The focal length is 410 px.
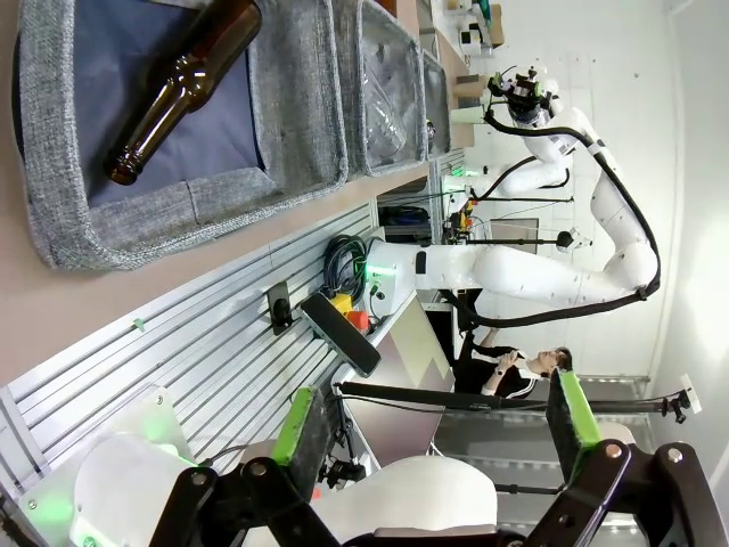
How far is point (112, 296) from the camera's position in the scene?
0.842ft

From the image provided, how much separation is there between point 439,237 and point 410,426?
119.5 centimetres

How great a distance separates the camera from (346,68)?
16.30 inches

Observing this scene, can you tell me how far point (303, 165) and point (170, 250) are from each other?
0.724 feet

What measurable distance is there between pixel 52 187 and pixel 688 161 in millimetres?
3754

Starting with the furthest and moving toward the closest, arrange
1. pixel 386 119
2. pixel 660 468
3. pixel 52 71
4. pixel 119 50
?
1. pixel 386 119
2. pixel 119 50
3. pixel 52 71
4. pixel 660 468

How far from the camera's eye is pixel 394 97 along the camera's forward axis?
0.660 metres

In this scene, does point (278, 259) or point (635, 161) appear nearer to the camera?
point (278, 259)

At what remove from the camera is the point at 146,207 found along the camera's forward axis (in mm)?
273

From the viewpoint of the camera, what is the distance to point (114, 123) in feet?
0.779

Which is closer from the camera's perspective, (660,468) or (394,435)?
(660,468)

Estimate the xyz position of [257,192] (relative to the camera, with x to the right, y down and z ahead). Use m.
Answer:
(-0.104, -0.086, 0.388)

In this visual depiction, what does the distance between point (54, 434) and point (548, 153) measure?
1.124m

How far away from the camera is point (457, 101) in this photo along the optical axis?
2.017 meters

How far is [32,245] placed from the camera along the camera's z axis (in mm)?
195

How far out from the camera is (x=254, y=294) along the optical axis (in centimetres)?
64.9

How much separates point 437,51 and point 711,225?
2400mm

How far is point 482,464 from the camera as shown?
115.88 inches

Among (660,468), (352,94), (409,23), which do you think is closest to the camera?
(660,468)

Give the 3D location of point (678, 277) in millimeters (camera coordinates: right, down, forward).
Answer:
(2698, -20, 2834)

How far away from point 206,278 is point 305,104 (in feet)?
0.933

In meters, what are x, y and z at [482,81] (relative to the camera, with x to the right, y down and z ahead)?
(0.629, -1.059, 1.974)

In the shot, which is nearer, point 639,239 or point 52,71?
point 52,71
